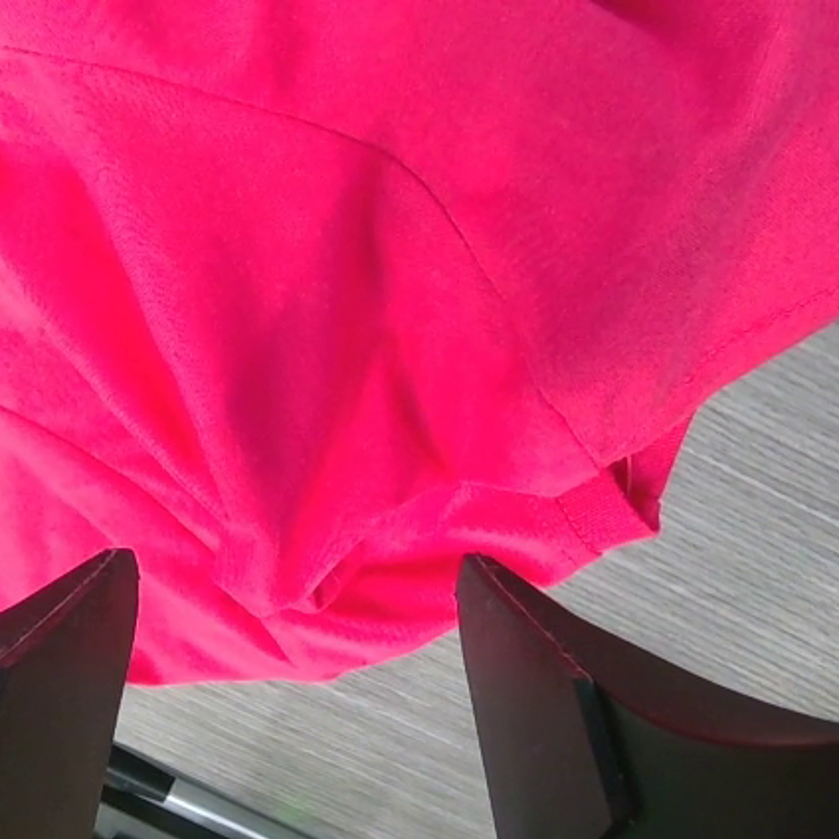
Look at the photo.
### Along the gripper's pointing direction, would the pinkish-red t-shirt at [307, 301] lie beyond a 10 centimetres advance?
no

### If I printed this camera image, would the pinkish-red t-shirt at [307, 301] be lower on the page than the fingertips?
no

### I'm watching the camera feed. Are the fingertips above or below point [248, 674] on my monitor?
above

